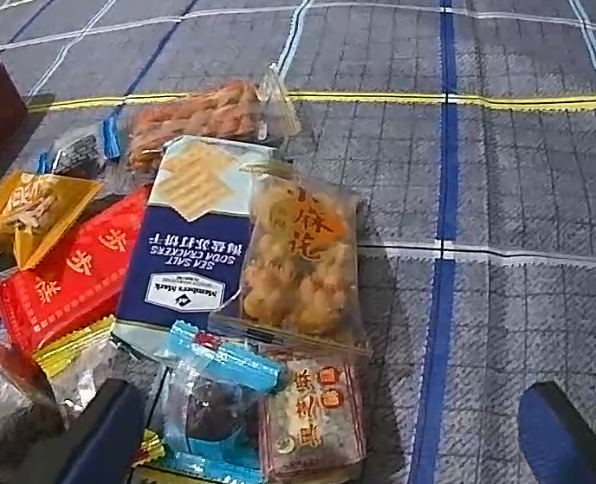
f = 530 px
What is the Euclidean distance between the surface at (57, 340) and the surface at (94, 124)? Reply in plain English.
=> As the crow flies, the surface at (57, 340) to the surface at (94, 124) is 148 mm.
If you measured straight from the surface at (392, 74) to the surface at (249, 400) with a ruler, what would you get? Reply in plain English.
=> A straight line from the surface at (392, 74) to the surface at (249, 400) would be 216 mm long.
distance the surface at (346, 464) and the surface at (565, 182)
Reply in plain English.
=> The surface at (346, 464) and the surface at (565, 182) sit about 169 mm from each other.
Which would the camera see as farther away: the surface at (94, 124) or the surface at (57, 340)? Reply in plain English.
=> Comparing how far the surface at (94, 124) and the surface at (57, 340) are from the camera, the farther is the surface at (94, 124).
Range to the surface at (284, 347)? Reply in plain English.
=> From the viewpoint of this photo, the surface at (284, 347) is 176 mm away.
